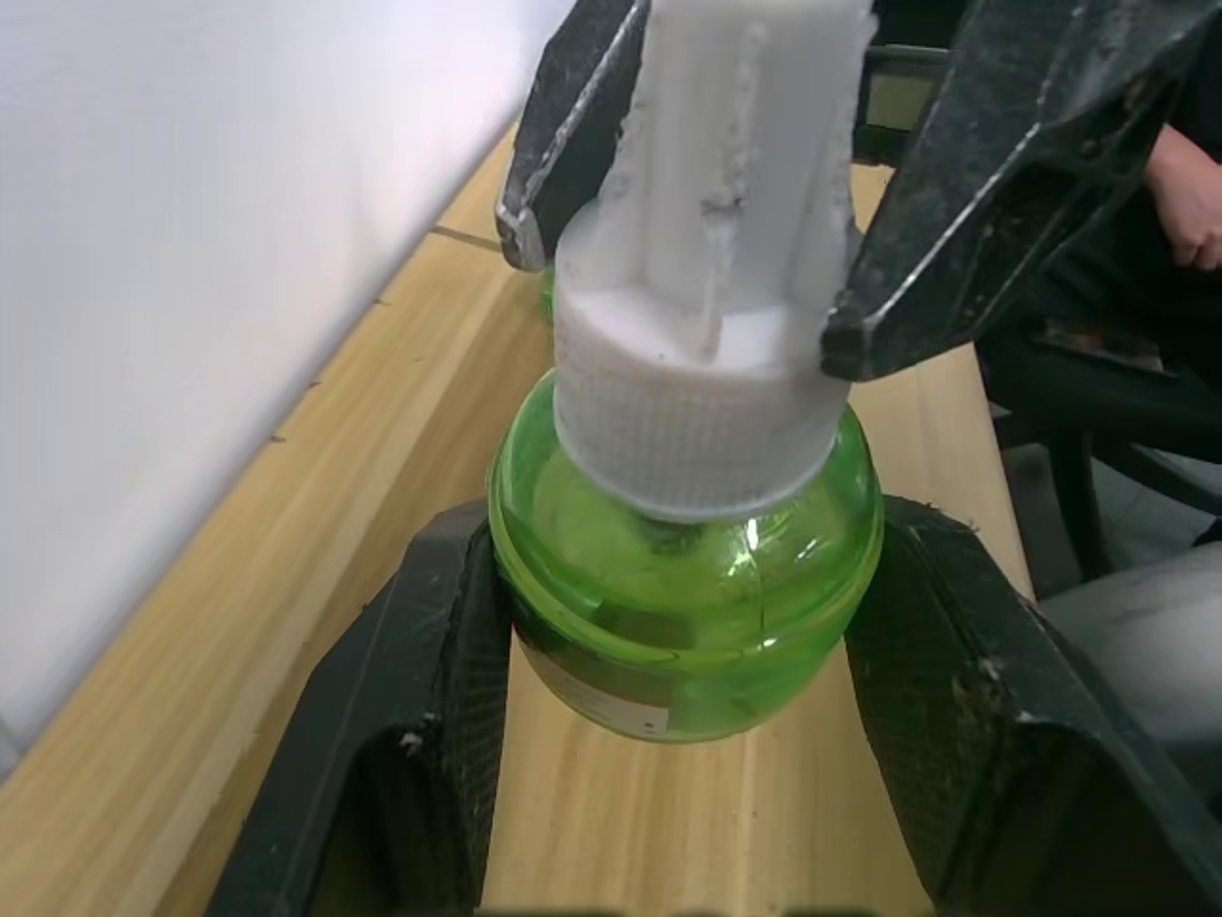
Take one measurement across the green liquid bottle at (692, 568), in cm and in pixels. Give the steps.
Real size: about 3.6 cm
Endpoints: (494, 543), (866, 590)
Size in pixels = sqrt((866 - 494)^2 + (590 - 543)^2) = 375 px
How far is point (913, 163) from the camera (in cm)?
6.0
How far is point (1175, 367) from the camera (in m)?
0.830
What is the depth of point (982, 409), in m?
0.307
